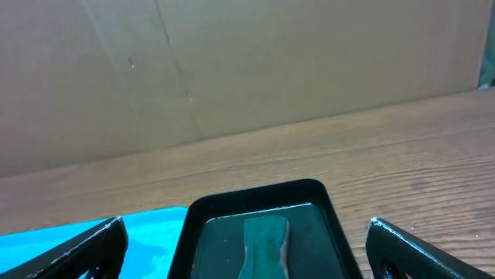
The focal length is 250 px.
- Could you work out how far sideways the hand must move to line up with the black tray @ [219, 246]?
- Centering the tool tip on the black tray @ [219, 246] calls for a sideways translation of 35 millimetres to the left.
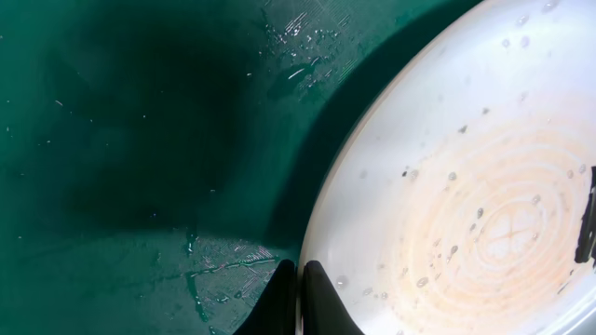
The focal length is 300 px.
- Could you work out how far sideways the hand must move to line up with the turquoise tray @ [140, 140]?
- Centering the tool tip on the turquoise tray @ [140, 140] calls for a sideways translation of 44 millimetres to the left.
